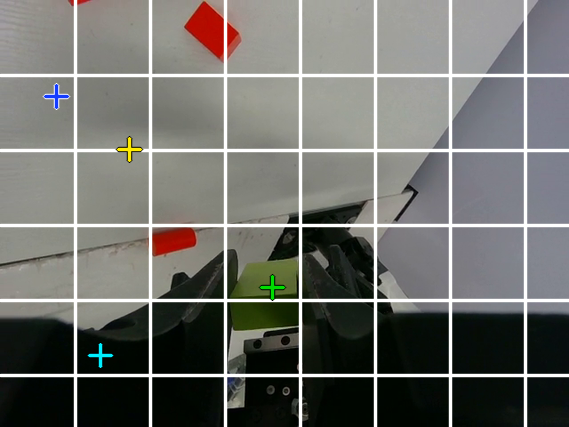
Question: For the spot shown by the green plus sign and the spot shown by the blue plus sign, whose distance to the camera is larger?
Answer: spot shown by the blue plus sign

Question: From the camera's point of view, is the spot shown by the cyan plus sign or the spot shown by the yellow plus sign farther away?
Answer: spot shown by the yellow plus sign

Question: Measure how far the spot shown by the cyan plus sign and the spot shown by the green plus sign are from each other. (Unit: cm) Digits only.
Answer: 8.8

